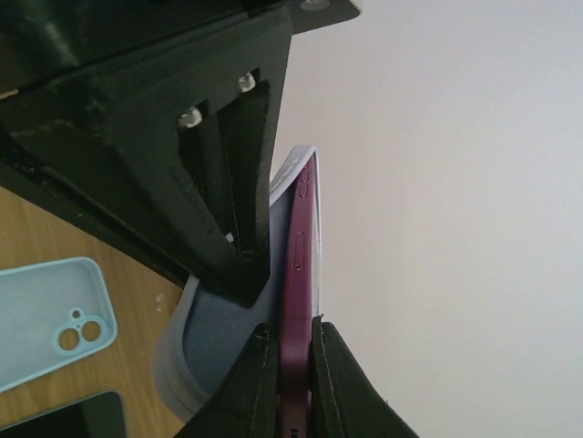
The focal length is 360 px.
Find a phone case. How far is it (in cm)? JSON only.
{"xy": [49, 298], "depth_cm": 26.3}
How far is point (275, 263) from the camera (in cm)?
11.7
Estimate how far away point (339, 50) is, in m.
0.53
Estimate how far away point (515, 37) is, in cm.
42.2
